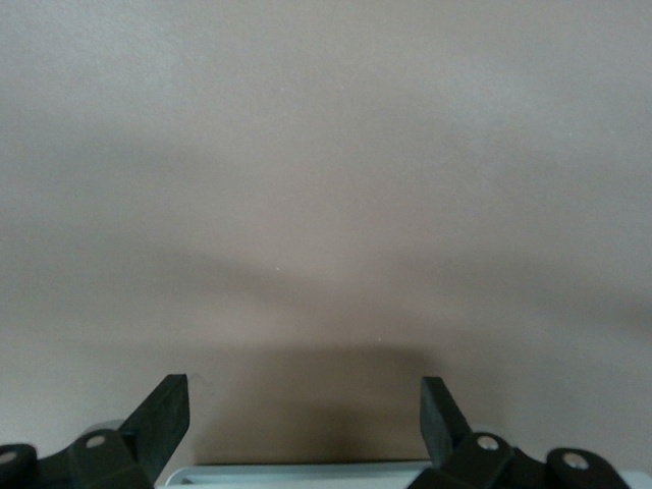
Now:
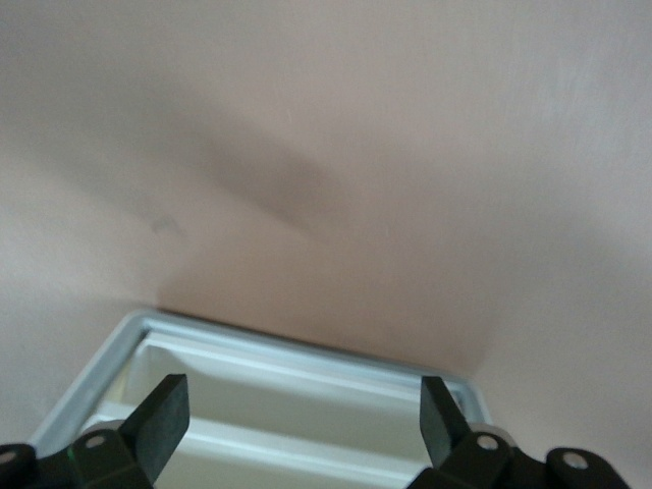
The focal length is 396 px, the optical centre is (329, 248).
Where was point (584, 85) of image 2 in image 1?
[488, 194]
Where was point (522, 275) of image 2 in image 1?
[505, 347]
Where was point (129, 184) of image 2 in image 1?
[158, 354]
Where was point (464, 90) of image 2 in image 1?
[403, 219]
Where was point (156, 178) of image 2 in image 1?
[180, 344]
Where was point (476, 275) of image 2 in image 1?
[466, 358]
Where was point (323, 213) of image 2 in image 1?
[322, 338]
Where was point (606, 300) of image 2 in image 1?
[585, 350]
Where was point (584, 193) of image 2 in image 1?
[524, 268]
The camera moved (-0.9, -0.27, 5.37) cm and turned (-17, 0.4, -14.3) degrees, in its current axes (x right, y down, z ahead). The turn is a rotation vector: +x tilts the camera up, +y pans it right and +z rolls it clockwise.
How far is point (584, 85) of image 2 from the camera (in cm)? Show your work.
In image 1: (488, 194)
Lens distortion: small
Corrected for the turn = (488, 194) rotated by (17, -0.4, 14.3) degrees = (521, 113)
Parallax in x = 521 - 584 = -63 px
Pixels from centre = 521 - 329 = 192 px
Depth = (focal length * move right - pixels from centre * move ahead) / parallax = (396 * (-0.9) - 192 * 5.37) / (-63) = (-356.4 - 1031.04) / (-63) = -1387.44 / (-63) = 22.0 cm
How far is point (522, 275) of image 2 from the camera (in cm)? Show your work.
In image 1: (505, 347)
Lens distortion: small
Corrected for the turn = (505, 347) rotated by (17, -0.4, 14.3) degrees = (480, 267)
Parallax in x = 480 - 522 = -42 px
Pixels from centre = 480 - 329 = 151 px
Depth = (focal length * move right - pixels from centre * move ahead) / parallax = (396 * (-0.9) - 151 * 5.37) / (-42) = (-356.4 - 810.87) / (-42) = -1167.27 / (-42) = 27.8 cm
